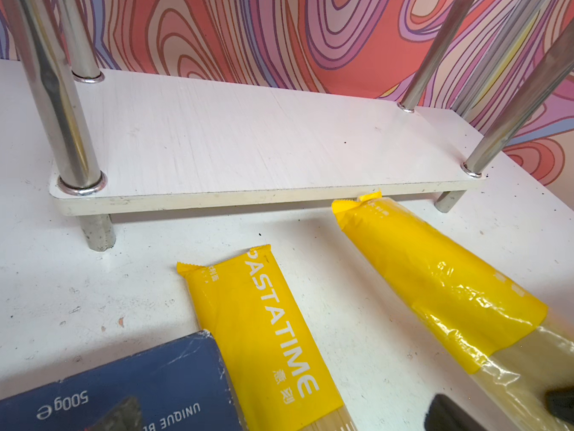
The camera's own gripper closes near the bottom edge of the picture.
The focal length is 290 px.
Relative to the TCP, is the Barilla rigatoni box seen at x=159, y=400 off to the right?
No.
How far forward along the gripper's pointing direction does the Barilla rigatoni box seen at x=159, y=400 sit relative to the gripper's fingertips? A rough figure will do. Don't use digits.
Three centimetres.
